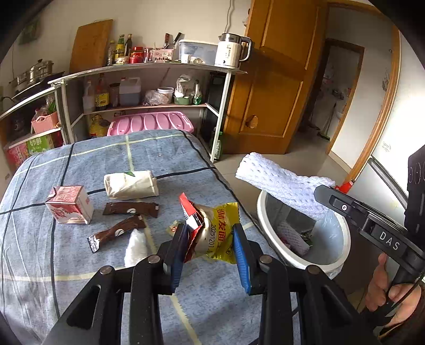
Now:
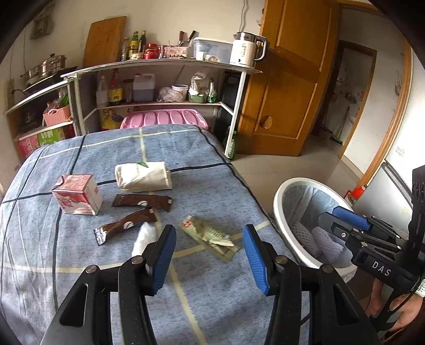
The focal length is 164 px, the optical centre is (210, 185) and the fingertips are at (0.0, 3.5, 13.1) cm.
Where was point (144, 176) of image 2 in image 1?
[132, 185]
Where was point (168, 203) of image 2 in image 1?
[156, 210]
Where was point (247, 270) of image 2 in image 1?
[233, 270]
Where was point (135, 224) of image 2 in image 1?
[125, 231]
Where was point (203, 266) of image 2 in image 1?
[191, 267]
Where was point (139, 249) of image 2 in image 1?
[130, 255]
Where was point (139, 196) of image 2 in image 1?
[128, 204]
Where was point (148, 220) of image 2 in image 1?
[137, 227]
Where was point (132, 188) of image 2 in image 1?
[121, 196]
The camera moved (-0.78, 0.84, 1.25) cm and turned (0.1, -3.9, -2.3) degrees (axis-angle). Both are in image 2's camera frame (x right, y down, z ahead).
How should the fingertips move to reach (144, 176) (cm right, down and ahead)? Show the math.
Match in image 1: (132, 185)
Lens distortion: small
Corrected for the turn = (132, 185) rotated by (-0.1, 3.9, 2.3) degrees = (145, 182)
Shift in y = 182 - 176 = 6 px, too small to triangulate
Estimated depth ≈ 22.1 cm
Right of the camera ≈ -9.4 cm
Down from the camera ≈ -1.3 cm
From the fingertips = (right, down, depth) - fingertips = (-9.4, -1.3, 22.1) - (0.0, 3.5, 13.1) = (-9.4, -4.8, 9.0) cm
Between the fingers? no
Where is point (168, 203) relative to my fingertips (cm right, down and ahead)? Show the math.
Match in image 1: (156, 210)
Lens distortion: small
Corrected for the turn = (156, 210) rotated by (-0.1, 3.9, 2.3) degrees = (167, 208)
Shift in y = 208 - 203 = 5 px, too small to triangulate
Estimated depth ≈ 23.3 cm
Right of the camera = (x - centre x) * depth / focal length = (168 - 210) * 23.3 / 164 = -6.0 cm
Down from the camera = (y - centre y) * depth / focal length = (203 - 185) * 23.3 / 164 = 2.6 cm
From the fingertips = (right, down, depth) - fingertips = (-6.0, 2.6, 23.3) - (0.0, 3.5, 13.1) = (-6.0, -0.9, 10.2) cm
Between the fingers? no
